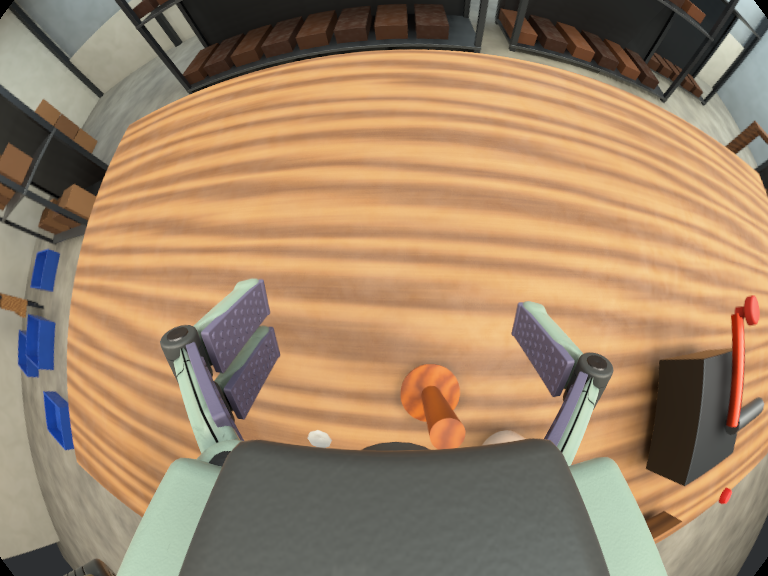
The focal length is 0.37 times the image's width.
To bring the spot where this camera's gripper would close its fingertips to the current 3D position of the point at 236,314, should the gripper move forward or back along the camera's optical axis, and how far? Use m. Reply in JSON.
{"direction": "back", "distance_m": 0.033}

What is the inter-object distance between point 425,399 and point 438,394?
0.013 metres

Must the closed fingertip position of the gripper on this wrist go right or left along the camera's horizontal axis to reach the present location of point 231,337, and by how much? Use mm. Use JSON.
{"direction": "left", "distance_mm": 62}

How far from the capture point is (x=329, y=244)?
356 millimetres

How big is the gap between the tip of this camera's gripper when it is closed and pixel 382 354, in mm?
200

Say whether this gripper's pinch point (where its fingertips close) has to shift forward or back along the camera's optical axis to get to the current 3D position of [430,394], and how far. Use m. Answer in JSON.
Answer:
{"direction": "forward", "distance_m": 0.111}

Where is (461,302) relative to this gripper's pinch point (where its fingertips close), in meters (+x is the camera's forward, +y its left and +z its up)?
(0.194, -0.087, -0.002)

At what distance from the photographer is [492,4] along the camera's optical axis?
1.629 metres

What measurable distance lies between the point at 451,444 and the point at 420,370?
154mm

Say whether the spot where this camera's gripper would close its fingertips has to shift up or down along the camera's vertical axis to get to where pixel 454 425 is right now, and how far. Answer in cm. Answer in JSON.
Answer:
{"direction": "down", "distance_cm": 6.8}

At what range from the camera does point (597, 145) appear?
354 millimetres

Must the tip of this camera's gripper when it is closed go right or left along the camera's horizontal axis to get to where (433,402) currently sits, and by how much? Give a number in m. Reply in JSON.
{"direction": "right", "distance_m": 0.034}

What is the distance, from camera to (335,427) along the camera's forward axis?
1.014 ft

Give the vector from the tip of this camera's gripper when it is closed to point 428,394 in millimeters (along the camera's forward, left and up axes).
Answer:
(115, -37, -83)

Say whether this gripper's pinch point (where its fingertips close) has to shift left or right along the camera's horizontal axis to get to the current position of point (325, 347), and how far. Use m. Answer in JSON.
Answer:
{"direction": "left", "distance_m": 0.075}

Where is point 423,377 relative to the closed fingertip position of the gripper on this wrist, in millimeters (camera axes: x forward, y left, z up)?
(167, -39, -83)

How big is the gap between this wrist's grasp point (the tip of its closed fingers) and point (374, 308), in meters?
0.203

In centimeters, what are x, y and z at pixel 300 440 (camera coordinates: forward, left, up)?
(30.9, 10.5, -19.1)

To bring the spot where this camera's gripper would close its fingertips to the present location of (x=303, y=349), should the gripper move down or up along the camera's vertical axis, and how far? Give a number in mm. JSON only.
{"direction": "down", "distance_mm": 60}
